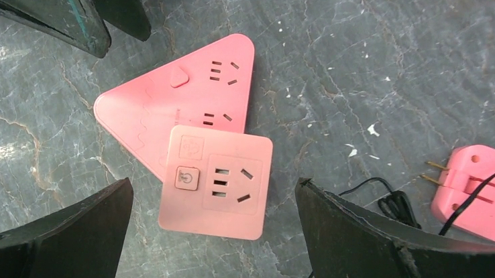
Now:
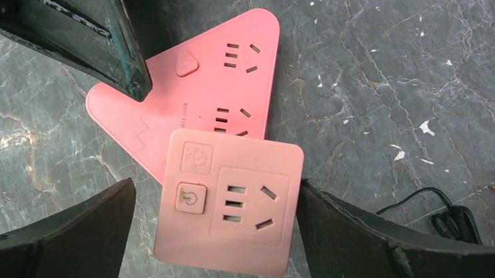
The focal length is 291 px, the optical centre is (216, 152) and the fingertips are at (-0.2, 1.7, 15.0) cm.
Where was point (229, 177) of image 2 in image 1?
[216, 162]
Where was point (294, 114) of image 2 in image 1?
[268, 119]
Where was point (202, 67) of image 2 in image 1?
[192, 80]
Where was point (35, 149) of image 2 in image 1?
[40, 152]
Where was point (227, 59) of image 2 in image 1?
[212, 74]
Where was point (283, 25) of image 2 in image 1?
[257, 47]
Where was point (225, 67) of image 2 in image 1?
[211, 80]
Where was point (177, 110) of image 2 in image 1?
[171, 115]
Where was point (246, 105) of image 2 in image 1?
[228, 111]
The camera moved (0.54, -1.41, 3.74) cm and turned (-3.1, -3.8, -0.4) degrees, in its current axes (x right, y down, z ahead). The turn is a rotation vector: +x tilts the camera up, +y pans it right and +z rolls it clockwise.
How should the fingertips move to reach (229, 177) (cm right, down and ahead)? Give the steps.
Same point in image 1: (216, 162)
Lens distortion: small
With the camera's turn undone = (216, 162) rotated by (3.1, 3.8, 0.4) degrees = (235, 146)
Shift in y = 146 - 177 = -31 px
Pixels from centre = 146 - 152 = -6 px
Depth = (focal length * move down - pixels from centre * move ahead) / shift = (291 * (-1.41) - (-6) * 3.74) / (-31) = (-410.31 - (-22.44)) / (-31) = -387.87 / (-31) = 12.5 cm
Right of the camera = (x - centre x) * depth / focal length = (229 - 216) * 12.5 / 291 = 0.6 cm
Down from the camera = (y - centre y) * depth / focal length = (177 - 152) * 12.5 / 291 = 1.1 cm
Offset = (right, down, depth) - fingertips = (0.6, 1.1, 12.5) - (-0.2, 1.7, 15.0) = (0.8, -0.6, -2.5) cm
If I closed now, would that point be between the fingertips? no
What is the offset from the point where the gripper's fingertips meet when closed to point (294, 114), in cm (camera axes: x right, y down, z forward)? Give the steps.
Same point in image 1: (268, 119)
Lens distortion: small
With the camera's turn undone = (268, 119) rotated by (3.1, 3.8, 0.4) degrees = (289, 103)
Shift in y = 103 - 114 = -11 px
Pixels from centre = 103 - 152 = -49 px
Depth = (focal length * move down - pixels from centre * move ahead) / shift = (291 * (-1.41) - (-49) * 3.74) / (-11) = (-410.31 - (-183.26)) / (-11) = -227.05 / (-11) = 20.6 cm
Right of the camera = (x - centre x) * depth / focal length = (294 - 216) * 20.6 / 291 = 5.5 cm
Down from the camera = (y - centre y) * depth / focal length = (114 - 152) * 20.6 / 291 = -2.7 cm
Offset = (right, down, depth) - fingertips = (5.5, -2.7, 20.6) - (-0.2, 1.7, 15.0) = (5.7, -4.4, 5.6) cm
If I closed now, would that point be between the fingertips? no
